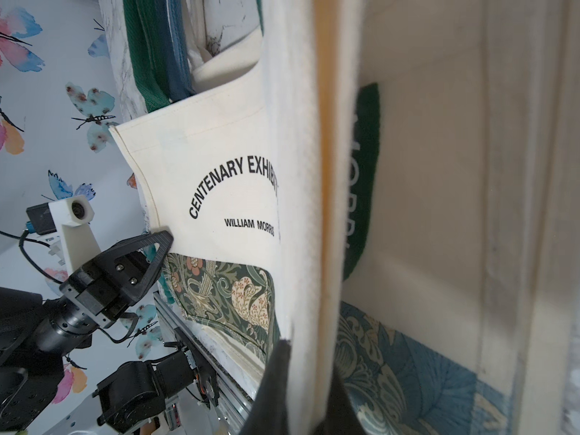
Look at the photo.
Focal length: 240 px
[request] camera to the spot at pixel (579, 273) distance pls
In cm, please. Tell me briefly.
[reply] 8.8 centimeters.
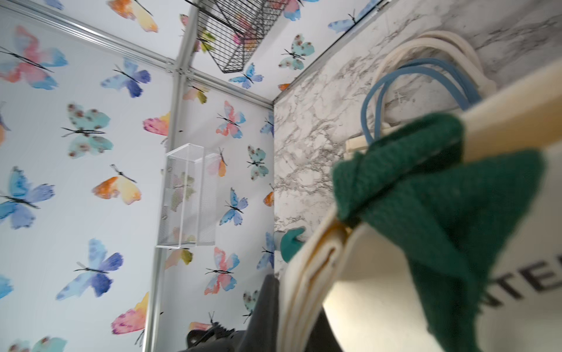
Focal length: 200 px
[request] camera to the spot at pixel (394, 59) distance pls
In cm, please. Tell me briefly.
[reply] 46.4 centimeters.
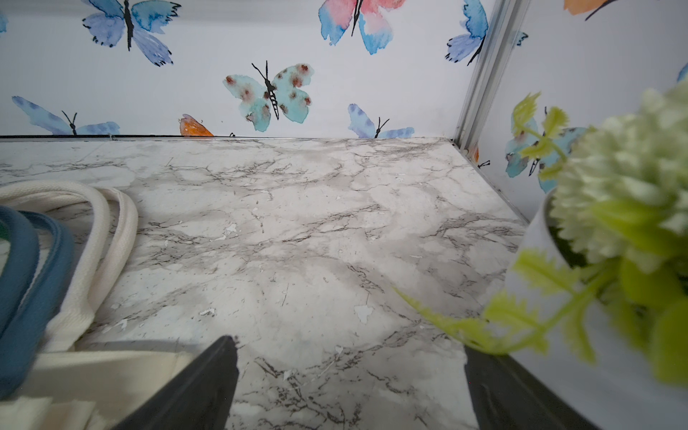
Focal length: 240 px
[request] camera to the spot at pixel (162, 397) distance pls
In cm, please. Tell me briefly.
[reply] 6.3 centimeters.
